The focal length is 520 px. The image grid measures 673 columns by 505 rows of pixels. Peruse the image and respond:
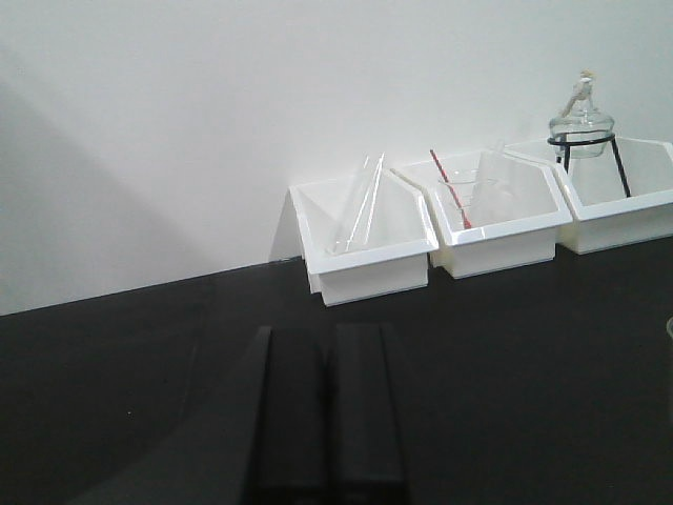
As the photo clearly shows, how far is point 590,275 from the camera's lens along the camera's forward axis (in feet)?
1.90

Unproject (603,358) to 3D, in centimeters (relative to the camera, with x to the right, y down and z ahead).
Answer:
(23.2, 10.8, 43.7)

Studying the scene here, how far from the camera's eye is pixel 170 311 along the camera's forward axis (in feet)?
2.23

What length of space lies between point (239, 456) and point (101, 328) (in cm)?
66.3

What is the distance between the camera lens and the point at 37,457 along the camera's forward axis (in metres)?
0.44

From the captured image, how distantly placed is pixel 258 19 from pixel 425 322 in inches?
18.42

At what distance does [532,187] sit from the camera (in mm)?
644

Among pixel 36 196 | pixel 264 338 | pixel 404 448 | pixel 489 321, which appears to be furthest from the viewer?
pixel 36 196

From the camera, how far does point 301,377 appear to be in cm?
9.5

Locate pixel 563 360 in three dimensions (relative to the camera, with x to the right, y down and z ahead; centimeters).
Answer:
(20.1, 11.1, 44.2)

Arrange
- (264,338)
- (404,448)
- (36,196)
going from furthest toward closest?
(36,196), (264,338), (404,448)

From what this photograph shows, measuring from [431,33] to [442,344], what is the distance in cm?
47.5

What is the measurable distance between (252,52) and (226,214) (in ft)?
0.77

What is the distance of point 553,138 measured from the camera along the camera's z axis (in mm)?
678

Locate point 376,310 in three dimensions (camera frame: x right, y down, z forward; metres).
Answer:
(0.058, 0.091, 0.580)

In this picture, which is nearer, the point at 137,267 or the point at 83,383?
the point at 83,383

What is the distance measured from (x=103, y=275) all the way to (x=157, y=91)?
0.28 meters

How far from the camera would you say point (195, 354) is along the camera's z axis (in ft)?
1.85

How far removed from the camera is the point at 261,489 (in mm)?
71

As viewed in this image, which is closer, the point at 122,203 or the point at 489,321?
the point at 489,321

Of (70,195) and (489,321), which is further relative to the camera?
(70,195)

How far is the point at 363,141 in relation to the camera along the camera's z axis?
0.78 metres

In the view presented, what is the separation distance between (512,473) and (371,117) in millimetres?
543
